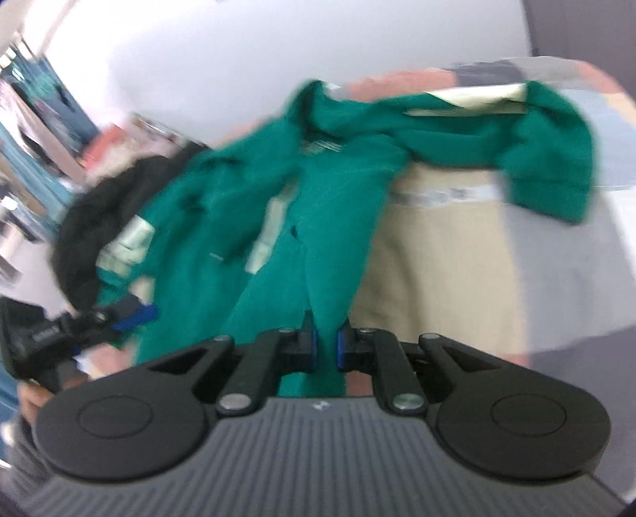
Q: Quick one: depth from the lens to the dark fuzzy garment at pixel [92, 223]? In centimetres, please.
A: 63.6 centimetres
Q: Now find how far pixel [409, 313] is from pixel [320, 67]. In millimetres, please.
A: 1537 millimetres
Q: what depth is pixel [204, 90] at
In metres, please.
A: 1.492 metres
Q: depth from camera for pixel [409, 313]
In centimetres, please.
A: 25.9 centimetres
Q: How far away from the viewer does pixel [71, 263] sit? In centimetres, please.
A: 53.6 centimetres
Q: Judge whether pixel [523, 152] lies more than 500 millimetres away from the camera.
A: No
